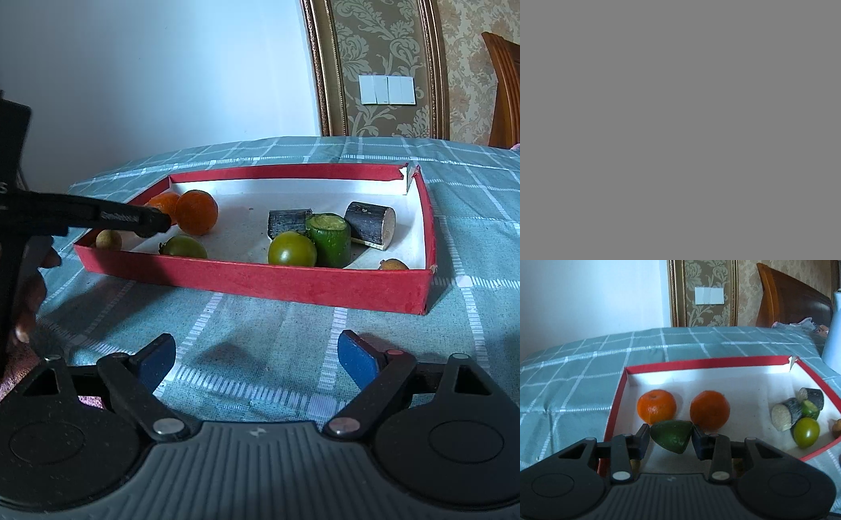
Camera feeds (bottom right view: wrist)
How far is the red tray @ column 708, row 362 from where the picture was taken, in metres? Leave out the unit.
0.262
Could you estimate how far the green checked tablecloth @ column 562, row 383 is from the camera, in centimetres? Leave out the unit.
27.6
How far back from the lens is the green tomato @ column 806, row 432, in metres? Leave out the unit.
0.143
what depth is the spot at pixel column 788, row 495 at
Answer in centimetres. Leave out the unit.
4.3
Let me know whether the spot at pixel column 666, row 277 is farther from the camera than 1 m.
Nope
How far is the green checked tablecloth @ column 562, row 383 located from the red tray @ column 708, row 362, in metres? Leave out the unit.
0.278
